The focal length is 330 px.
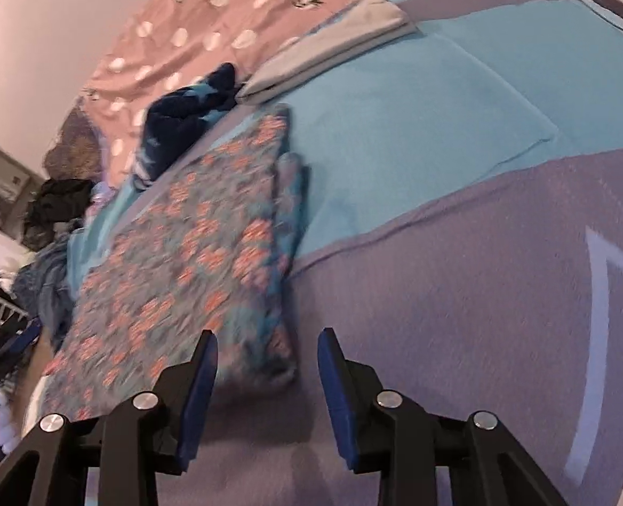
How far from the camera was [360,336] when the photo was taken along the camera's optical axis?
6.12 inches

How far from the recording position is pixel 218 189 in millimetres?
305

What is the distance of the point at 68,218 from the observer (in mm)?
1103

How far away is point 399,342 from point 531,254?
0.076 metres

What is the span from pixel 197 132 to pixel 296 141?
27.8cm

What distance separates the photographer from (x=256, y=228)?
225 millimetres

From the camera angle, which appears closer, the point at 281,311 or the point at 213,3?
the point at 281,311

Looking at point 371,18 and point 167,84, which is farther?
point 167,84

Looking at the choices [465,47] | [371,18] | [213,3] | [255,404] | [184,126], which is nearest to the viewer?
[255,404]

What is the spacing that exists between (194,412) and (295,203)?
0.538ft

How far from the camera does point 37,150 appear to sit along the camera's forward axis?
1367 mm

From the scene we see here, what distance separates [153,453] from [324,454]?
9.7cm

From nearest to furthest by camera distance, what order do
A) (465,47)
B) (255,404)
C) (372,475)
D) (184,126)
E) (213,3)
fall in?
(372,475) < (255,404) < (465,47) < (184,126) < (213,3)

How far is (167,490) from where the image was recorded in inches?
6.14

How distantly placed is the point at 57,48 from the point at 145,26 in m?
0.556

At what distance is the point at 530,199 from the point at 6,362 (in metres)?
0.556

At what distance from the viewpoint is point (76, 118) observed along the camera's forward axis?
1.130 metres

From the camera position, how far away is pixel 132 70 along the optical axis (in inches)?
38.69

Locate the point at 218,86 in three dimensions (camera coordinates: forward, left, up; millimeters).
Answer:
(499, 153, 290)

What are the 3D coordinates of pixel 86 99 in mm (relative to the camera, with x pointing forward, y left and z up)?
(1081, 974, 695)

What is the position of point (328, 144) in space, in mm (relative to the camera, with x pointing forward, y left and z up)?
(253, -15, 86)

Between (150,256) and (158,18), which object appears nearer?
(150,256)

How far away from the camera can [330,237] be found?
0.199 m
